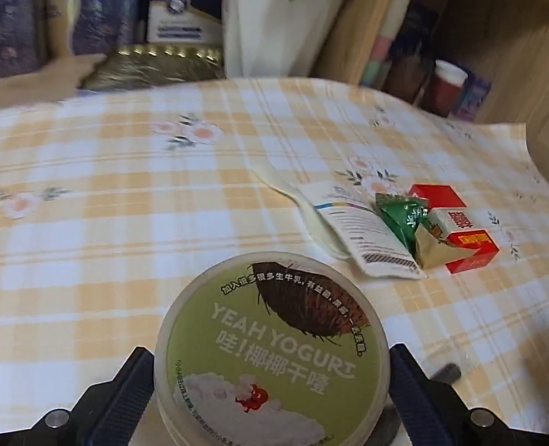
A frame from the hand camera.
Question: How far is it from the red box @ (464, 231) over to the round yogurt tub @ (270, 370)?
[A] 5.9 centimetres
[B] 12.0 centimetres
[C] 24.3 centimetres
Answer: C

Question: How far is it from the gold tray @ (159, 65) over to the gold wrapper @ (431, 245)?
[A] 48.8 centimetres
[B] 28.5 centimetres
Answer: A

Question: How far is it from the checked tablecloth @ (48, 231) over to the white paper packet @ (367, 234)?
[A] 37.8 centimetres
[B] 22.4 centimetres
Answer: B

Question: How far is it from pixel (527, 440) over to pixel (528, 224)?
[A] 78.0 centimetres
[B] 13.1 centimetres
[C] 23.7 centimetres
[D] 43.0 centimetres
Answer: D

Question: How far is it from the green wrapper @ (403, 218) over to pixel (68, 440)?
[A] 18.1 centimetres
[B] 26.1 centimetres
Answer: B

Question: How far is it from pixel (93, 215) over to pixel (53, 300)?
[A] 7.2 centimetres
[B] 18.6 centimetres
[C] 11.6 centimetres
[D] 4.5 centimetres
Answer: A

